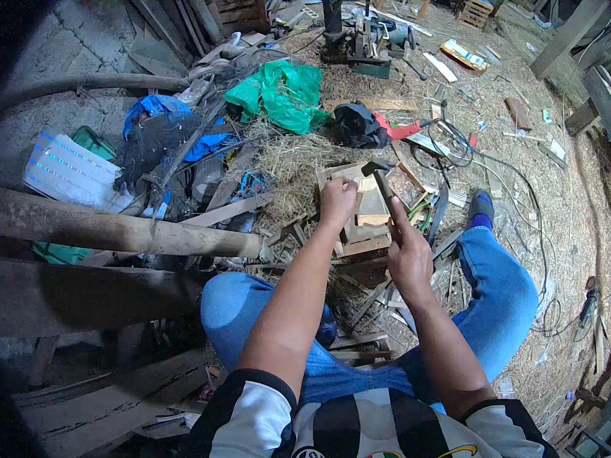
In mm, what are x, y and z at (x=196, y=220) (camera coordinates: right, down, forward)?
(-345, -27, 686)

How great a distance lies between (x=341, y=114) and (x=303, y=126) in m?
0.17

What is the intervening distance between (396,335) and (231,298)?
66.5 cm

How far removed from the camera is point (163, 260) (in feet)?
2.54

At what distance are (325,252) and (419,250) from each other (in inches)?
6.24

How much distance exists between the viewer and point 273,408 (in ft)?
0.64

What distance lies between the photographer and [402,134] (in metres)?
0.76

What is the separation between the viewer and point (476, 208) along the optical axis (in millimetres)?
735

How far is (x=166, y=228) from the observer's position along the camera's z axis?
0.50 metres

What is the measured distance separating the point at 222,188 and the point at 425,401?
0.83 meters

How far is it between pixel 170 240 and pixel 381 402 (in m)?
0.56

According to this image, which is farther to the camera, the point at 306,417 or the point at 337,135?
the point at 337,135

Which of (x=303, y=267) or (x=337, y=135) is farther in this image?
(x=337, y=135)

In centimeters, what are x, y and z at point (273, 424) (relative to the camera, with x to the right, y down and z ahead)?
(-4.1, 20.2, 18.1)

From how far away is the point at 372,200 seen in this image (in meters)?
0.61

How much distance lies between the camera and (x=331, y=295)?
29.61 inches

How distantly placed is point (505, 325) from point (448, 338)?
0.14 m

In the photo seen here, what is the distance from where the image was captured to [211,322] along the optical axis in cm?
34.3

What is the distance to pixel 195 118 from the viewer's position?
0.68 m

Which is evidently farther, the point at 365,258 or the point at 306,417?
the point at 365,258

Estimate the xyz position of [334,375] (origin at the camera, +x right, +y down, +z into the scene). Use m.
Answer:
(0.050, 0.286, 0.393)
